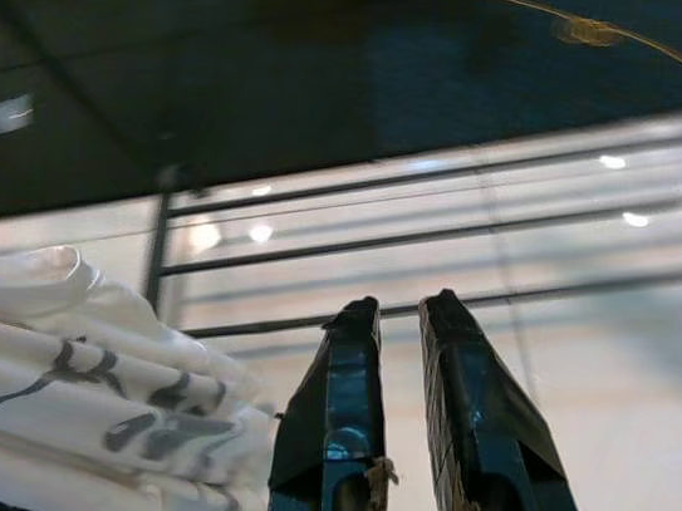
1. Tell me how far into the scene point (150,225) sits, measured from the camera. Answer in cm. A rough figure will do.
95 centimetres
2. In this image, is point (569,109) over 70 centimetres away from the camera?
Yes
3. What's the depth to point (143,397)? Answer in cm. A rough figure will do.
46 centimetres
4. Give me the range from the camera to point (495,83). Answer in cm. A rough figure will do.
94 centimetres
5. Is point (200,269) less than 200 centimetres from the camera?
Yes
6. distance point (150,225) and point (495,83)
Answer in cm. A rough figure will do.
70 centimetres
